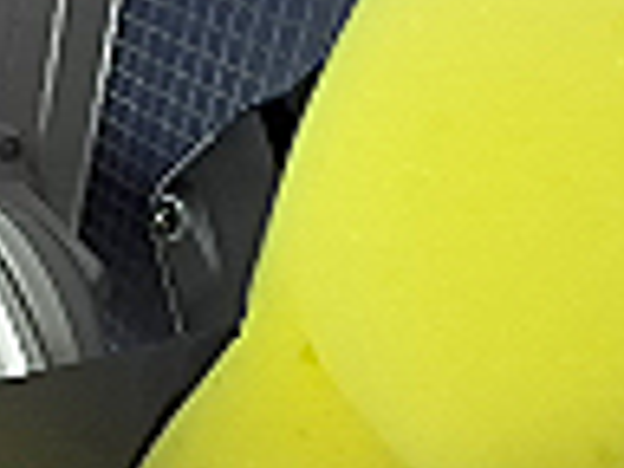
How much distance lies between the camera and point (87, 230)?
132.0 centimetres

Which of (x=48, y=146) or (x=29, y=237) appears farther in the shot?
(x=48, y=146)

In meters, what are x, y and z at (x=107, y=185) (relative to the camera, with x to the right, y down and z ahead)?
(-0.425, -0.102, 1.258)

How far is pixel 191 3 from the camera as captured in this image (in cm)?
105.0

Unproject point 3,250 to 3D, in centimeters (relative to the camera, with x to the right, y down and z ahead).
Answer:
(-35.7, 2.0, 70.9)

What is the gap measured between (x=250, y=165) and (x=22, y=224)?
1.007 ft

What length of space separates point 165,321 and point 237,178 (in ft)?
2.01

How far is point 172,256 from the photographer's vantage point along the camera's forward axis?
2.390ft

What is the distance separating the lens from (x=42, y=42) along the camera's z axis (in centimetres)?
111.6

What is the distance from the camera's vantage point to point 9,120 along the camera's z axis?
1.14 metres

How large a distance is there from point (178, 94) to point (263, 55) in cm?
21.5

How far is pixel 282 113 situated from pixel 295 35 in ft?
1.05

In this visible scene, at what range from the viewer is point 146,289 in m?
1.21

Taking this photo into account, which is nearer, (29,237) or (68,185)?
(29,237)

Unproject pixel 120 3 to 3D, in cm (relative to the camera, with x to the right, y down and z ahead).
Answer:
(-37.0, -45.2, 117.2)

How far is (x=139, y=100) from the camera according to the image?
1.16m

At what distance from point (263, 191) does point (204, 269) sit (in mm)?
134

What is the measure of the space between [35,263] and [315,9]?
53.2 cm

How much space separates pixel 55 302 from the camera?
2.292 feet

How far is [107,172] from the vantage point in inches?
49.34

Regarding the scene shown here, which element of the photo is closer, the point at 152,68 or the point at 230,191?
the point at 230,191
